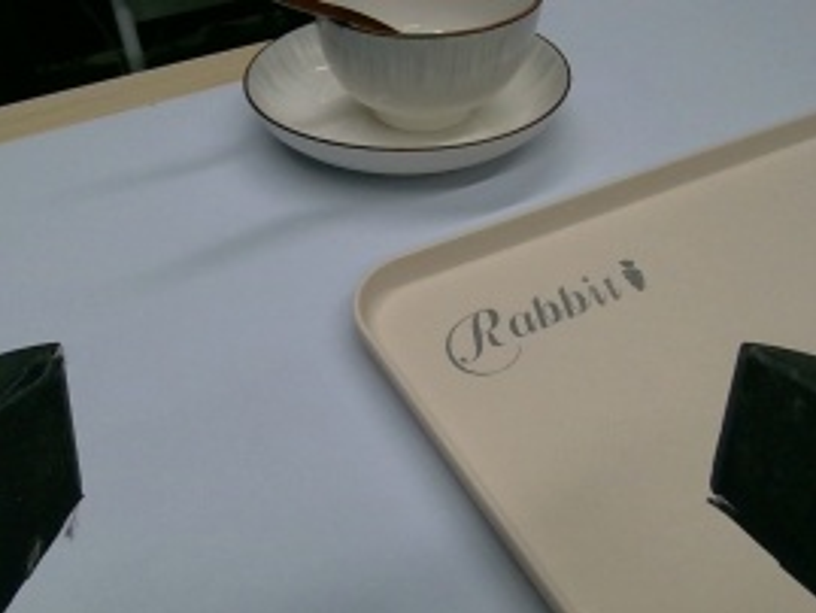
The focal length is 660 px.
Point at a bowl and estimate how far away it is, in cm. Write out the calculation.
Pixel: (423, 71)
Endpoints: (329, 65), (520, 65)
Apparent size = 520 - 329 = 191 px
Actual size ≈ 9.6 cm
Distance from the camera = focal length · actual size / apparent size = 660 · 9.6 / 191 = 33.2 cm
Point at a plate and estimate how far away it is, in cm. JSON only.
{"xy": [292, 107], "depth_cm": 38.5}
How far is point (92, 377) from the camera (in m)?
0.262
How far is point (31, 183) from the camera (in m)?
0.362
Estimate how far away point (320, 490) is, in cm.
22.4
